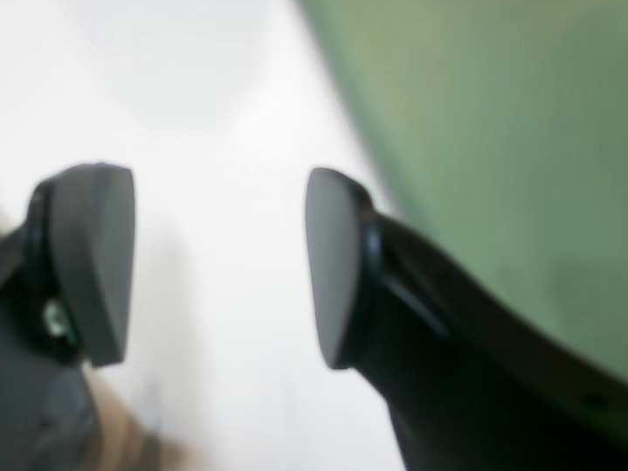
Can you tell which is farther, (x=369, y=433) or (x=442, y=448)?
(x=369, y=433)

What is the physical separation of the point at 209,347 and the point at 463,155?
0.389ft

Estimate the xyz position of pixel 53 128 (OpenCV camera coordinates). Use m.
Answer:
(-0.106, -0.044, 0.179)

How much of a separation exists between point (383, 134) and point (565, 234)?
7.3cm

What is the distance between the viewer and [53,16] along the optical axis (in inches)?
7.54

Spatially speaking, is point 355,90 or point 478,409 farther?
point 355,90

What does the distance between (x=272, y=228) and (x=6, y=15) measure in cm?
15.2

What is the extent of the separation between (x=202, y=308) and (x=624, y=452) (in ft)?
0.450

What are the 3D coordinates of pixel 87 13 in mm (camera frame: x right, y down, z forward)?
(-98, -97, 194)

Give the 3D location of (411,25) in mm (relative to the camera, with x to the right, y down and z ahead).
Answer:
(38, -86, 207)

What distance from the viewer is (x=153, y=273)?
0.171 meters

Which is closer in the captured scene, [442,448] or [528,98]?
[442,448]

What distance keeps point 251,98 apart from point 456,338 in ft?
0.486

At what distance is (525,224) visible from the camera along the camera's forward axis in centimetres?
19.0

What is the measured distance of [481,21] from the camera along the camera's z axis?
0.211 meters

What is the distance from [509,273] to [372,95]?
8.3 cm

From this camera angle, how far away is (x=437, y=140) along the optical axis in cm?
19.4

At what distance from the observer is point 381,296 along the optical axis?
8.6cm

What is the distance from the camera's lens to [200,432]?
0.525 ft

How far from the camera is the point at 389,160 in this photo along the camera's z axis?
0.630 ft

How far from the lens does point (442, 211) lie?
0.188 meters
